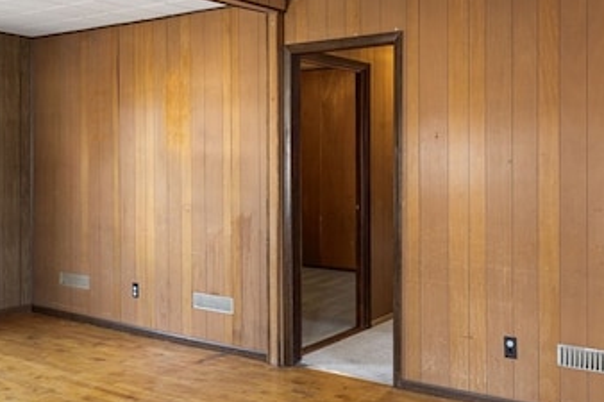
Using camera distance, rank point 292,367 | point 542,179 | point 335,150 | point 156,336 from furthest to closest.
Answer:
point 335,150 → point 156,336 → point 292,367 → point 542,179

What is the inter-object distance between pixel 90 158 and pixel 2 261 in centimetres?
130

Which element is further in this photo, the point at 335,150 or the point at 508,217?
the point at 335,150

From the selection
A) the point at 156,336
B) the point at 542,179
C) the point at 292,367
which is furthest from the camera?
the point at 156,336

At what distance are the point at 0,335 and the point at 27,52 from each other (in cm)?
253

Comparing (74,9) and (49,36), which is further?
(49,36)

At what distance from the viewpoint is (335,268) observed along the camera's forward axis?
8.00 metres

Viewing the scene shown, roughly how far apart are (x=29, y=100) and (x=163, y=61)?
1.82 meters

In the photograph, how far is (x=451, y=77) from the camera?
371cm

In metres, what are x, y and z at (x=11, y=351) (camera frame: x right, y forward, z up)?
(-2.09, 5.21, -1.08)

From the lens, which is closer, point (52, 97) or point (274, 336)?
point (274, 336)

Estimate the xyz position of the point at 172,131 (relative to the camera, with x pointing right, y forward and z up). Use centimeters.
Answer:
(-99, 526, 55)

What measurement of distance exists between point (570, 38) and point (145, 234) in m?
3.64

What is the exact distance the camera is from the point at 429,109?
382cm

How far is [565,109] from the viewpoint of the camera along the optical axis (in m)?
3.28

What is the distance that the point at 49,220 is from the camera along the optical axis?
628cm

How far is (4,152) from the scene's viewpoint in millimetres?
6266

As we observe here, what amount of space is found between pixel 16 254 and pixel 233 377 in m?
2.99

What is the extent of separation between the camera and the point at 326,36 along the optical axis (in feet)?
14.0

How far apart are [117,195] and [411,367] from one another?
2.96 meters

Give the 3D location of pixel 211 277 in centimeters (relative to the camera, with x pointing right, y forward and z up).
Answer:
(-65, 504, -56)

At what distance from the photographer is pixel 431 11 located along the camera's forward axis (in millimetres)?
3751

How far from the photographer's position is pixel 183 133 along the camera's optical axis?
519 cm
